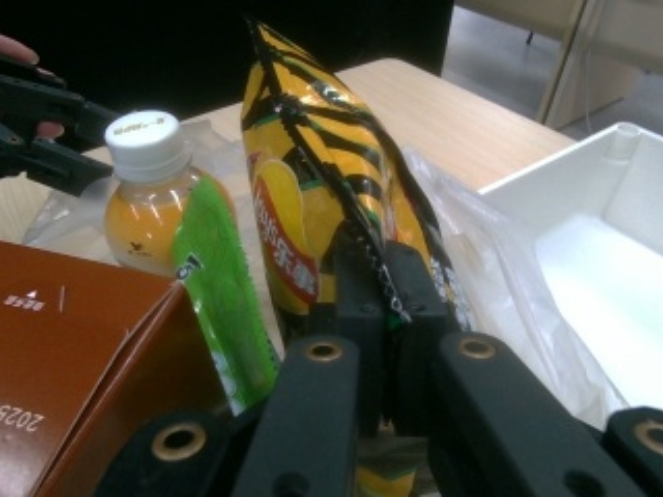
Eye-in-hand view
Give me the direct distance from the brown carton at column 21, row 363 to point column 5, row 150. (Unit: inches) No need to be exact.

8 in

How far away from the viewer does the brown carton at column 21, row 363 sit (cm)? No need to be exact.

8 cm

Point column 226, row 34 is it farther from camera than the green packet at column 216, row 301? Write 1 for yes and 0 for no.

1

